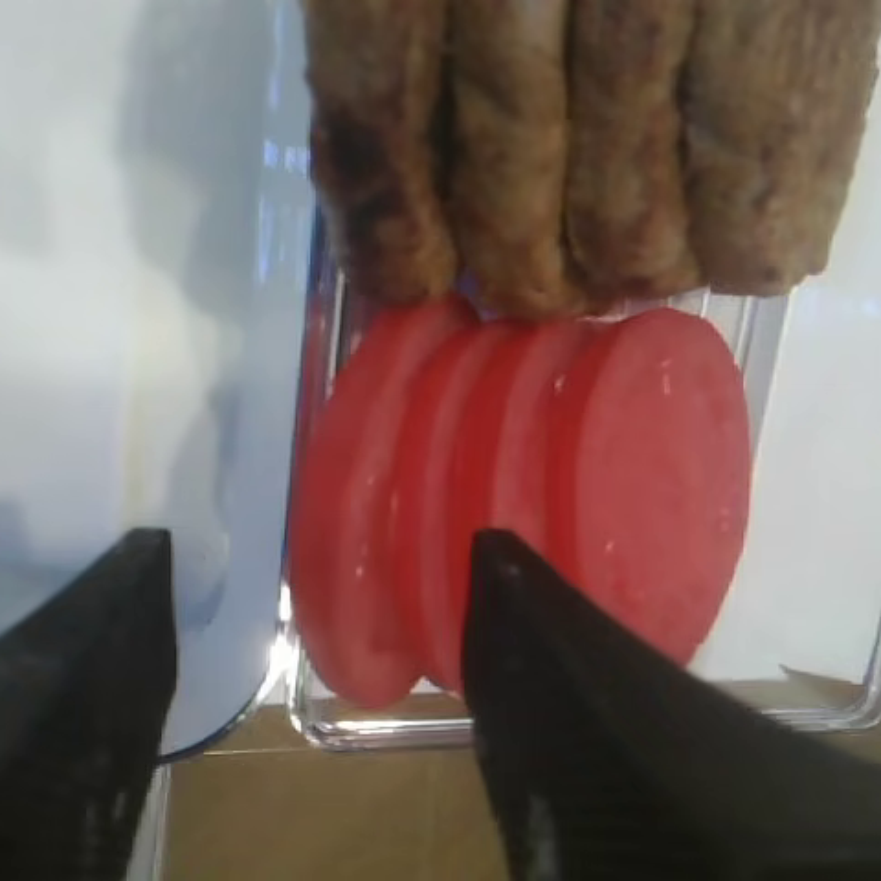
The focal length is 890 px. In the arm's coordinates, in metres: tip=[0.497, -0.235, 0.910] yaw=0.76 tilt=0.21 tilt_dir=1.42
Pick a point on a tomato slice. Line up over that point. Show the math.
Tomato slice: pixel (340, 573)
Spot straight below the gripper: (297, 527)
Gap right in the image ≈ 0.007 m
Gap up in the image ≈ -0.007 m
Image right, in the arm's axes = (cos(yaw), sin(yaw)) = (cos(0.76), sin(0.76)) = (0.725, 0.689)
Image up, in the arm's axes = (-sin(yaw), cos(yaw)) = (-0.689, 0.725)
Move = gap right × image right + gap up × image up = 0.007 × (0.725, 0.689) + (-0.007) × (-0.689, 0.725) = (0.010, 0.000) m
Target = tip + move = (0.497, -0.235) + (0.010, 0.000) = (0.507, -0.235) m
Distance to move = √(0.010² + 0.000²) = 0.010 m
Lined up before moving (within 0.02 m)? 0.010 < 0.02, so yes
